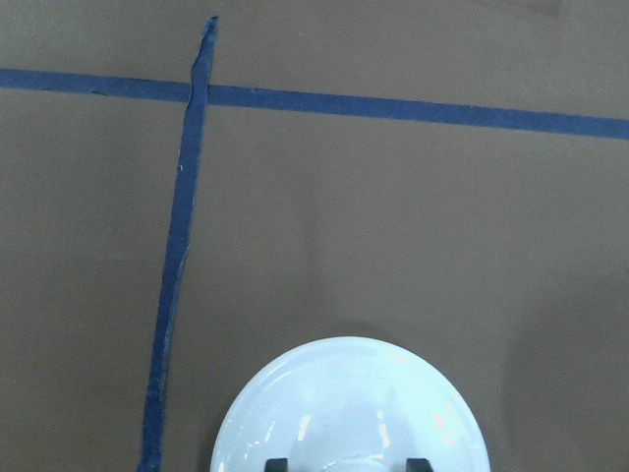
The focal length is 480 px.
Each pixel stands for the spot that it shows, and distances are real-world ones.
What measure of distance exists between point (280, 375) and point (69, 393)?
0.09 m

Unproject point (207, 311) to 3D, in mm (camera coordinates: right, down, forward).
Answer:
(-63, 32, 205)

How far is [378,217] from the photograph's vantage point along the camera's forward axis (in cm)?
21.0

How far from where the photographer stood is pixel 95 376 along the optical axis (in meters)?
0.20

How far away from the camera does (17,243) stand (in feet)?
0.69

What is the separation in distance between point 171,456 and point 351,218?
0.12 metres

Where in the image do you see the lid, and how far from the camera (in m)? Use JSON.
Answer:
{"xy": [350, 403], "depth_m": 0.192}

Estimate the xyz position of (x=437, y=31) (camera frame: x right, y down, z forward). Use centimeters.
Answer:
(3.8, -9.5, 22.4)

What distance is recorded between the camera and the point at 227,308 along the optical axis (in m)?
0.20

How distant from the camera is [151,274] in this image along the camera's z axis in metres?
0.21

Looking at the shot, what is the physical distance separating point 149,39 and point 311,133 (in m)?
0.09

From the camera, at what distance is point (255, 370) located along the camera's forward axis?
0.20 meters

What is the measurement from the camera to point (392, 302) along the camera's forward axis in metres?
0.21

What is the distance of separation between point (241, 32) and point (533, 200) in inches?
6.05

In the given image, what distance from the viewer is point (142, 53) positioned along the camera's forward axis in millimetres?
221
